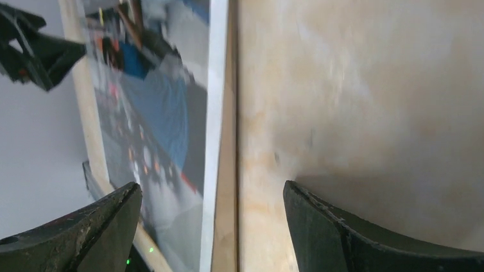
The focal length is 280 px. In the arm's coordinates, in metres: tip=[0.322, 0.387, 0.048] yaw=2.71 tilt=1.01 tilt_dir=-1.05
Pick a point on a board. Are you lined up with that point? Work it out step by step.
Board: at (366, 64)
Where the gripper would land if lowered vertically: (253, 171)
Offset right in the picture ≈ 0.056 m
Offset up in the picture ≈ 0.064 m
Picture right, in the arm's axes = (cos(yaw), sin(yaw)) = (cos(2.71), sin(2.71)) = (-0.908, 0.418)
Picture up, in the arm's axes = (-sin(yaw), cos(yaw)) = (-0.418, -0.908)
Move = offset right × picture right + offset up × picture up = 0.056 × (-0.908, 0.418) + 0.064 × (-0.418, -0.908) = (-0.078, -0.035) m
New position = tip + move = (0.322, 0.387) + (-0.078, -0.035) = (0.244, 0.352) m
Distance to move = √((-0.078)² + (-0.035)²) = 0.085 m
Lined up (within 0.02 m)? 0.085 ≥ 0.02, so no
